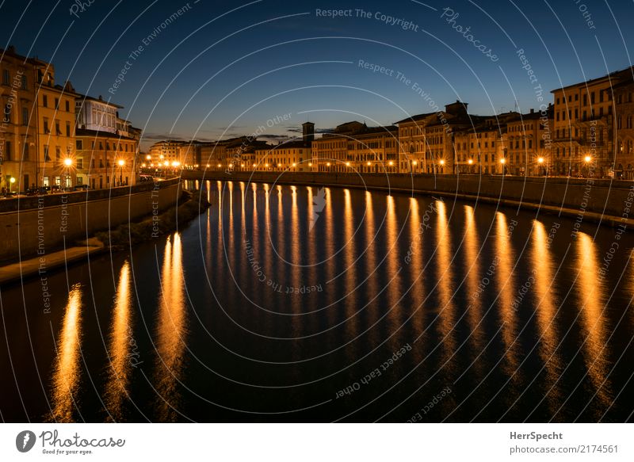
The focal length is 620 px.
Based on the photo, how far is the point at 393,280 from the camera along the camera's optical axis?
1079 inches

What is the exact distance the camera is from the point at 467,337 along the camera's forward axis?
18.5 metres

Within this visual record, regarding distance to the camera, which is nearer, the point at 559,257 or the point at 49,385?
the point at 49,385

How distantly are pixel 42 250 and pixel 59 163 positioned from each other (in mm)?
20523

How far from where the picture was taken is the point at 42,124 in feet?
147

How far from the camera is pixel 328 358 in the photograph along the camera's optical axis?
16.8m

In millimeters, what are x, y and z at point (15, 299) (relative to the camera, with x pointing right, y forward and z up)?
(-10688, 21828, -2444)

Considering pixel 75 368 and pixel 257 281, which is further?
pixel 257 281

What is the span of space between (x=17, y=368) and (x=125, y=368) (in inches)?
105

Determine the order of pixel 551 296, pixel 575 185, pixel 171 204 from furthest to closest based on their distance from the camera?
pixel 171 204 > pixel 575 185 > pixel 551 296

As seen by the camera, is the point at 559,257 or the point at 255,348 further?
the point at 559,257

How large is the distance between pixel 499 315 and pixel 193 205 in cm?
4393

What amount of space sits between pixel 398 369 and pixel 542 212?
41899 millimetres

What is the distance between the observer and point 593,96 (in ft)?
200

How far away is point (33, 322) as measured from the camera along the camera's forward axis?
1956 cm

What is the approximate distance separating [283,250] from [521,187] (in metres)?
32.6

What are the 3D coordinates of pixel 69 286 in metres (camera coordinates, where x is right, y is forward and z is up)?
(-9.98, 24.83, -2.24)

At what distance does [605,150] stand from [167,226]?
40792mm

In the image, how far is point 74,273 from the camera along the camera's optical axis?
89.2 feet

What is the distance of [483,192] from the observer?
70312mm

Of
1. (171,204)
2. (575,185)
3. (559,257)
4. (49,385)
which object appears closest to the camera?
(49,385)

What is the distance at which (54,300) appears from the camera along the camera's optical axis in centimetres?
2255

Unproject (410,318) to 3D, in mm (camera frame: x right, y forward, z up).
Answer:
(3155, 20688, -2955)
